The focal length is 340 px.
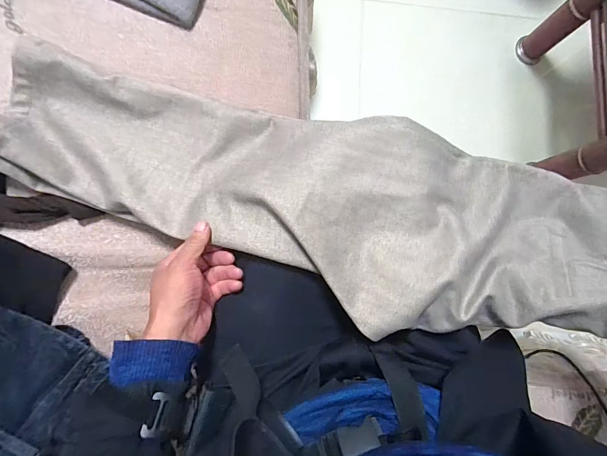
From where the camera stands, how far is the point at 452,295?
0.377 meters

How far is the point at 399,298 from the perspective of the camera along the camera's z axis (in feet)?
1.246

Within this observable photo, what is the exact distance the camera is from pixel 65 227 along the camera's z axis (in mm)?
481

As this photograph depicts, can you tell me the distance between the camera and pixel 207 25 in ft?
1.647

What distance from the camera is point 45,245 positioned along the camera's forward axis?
0.472 m

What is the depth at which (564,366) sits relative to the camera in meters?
0.560

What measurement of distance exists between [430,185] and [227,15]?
1.254 feet

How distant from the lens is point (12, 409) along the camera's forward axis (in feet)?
1.385

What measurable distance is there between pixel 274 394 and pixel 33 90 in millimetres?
476

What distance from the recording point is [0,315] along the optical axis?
0.432m

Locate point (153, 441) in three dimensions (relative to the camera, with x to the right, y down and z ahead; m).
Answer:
(-0.124, 0.181, 0.308)

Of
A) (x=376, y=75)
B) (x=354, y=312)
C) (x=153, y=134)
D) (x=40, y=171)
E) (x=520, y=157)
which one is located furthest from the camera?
(x=376, y=75)

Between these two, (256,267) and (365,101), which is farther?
(365,101)

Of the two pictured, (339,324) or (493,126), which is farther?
(493,126)

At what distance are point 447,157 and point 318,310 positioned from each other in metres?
0.266

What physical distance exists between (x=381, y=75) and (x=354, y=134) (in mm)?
755

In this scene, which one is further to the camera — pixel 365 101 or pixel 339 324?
pixel 365 101

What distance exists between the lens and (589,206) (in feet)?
1.344

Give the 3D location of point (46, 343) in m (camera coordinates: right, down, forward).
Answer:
(-0.301, 0.137, 0.444)

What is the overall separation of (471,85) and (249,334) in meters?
0.962

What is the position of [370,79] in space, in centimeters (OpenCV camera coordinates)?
(22.0, -47.4, 106.3)

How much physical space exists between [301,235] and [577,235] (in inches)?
13.97

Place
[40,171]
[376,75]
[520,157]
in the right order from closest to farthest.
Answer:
1. [40,171]
2. [520,157]
3. [376,75]
